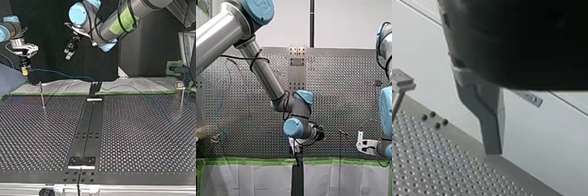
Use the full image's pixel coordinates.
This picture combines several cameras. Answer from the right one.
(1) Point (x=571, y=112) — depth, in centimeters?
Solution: Its depth is about 120.8 centimeters.
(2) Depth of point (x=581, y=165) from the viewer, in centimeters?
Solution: Maybe 120.5 centimeters.
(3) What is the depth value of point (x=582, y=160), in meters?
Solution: Around 1.203 meters.
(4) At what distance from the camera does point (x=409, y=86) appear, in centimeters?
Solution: It's about 67.5 centimeters away.
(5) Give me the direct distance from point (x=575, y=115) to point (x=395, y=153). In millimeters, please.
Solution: It's about 640 millimeters.
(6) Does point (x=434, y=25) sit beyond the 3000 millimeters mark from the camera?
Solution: no
